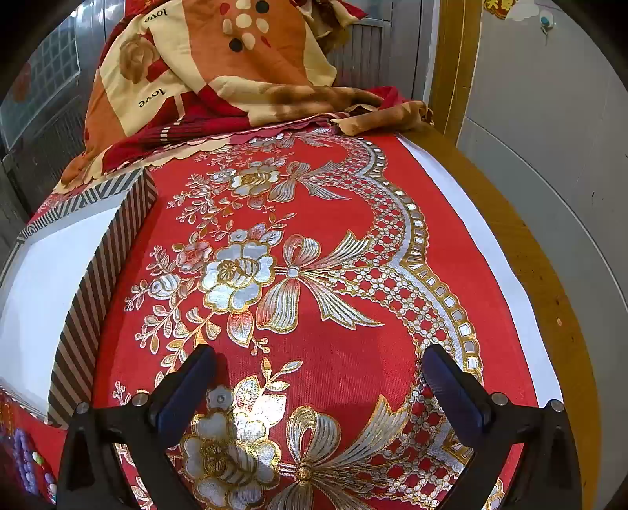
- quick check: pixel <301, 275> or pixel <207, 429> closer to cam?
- pixel <207, 429>
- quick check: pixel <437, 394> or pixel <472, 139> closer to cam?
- pixel <437, 394>
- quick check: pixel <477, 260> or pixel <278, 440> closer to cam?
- pixel <278, 440>
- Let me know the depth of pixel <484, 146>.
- 41.5 centimetres
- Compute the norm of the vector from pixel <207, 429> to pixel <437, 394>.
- 10.7 centimetres
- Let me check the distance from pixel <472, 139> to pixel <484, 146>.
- 5.3 centimetres
